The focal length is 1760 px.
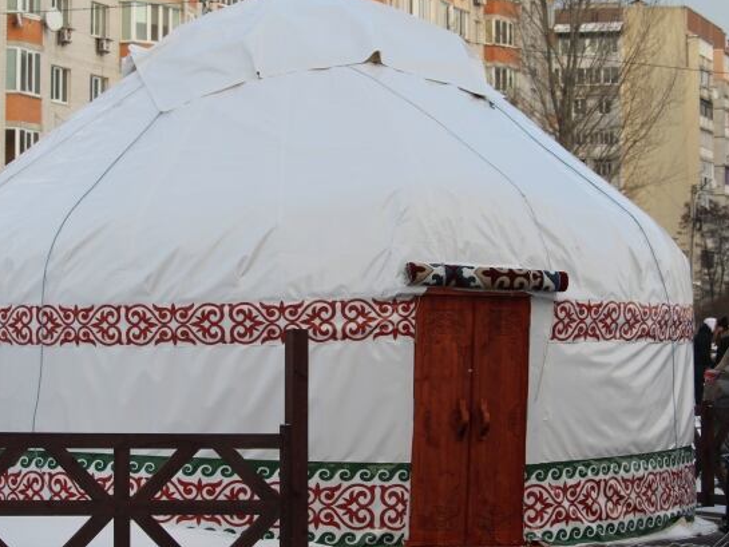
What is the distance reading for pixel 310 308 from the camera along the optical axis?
42.6 feet

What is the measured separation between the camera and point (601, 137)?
38.9 metres

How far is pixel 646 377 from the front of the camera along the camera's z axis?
47.7 feet

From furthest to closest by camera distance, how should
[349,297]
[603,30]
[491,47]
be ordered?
[491,47] → [603,30] → [349,297]

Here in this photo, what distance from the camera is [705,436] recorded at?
56.5 ft

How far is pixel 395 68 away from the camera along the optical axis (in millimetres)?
15339

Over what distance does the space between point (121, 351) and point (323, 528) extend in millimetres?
2020

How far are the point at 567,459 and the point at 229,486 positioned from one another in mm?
2688

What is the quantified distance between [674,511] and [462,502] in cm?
267

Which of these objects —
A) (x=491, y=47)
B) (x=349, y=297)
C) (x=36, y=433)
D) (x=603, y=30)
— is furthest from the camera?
(x=491, y=47)

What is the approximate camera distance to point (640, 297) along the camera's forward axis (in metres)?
14.5

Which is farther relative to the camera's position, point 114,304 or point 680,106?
point 680,106

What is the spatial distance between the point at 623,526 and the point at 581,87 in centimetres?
2396

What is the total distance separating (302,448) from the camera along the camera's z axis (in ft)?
35.3

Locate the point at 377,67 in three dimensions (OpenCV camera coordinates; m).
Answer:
(0.12, -1.78, 15.24)

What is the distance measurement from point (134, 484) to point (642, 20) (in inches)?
1159

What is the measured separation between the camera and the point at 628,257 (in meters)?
14.4

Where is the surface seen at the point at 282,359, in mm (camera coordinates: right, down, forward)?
(-599, 628, 12964)

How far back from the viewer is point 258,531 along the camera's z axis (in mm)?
10744

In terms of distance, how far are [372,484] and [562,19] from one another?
26.2 meters

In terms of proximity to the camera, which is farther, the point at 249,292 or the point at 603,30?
the point at 603,30

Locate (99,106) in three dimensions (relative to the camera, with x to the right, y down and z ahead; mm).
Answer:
(-2380, -1503, 15896)
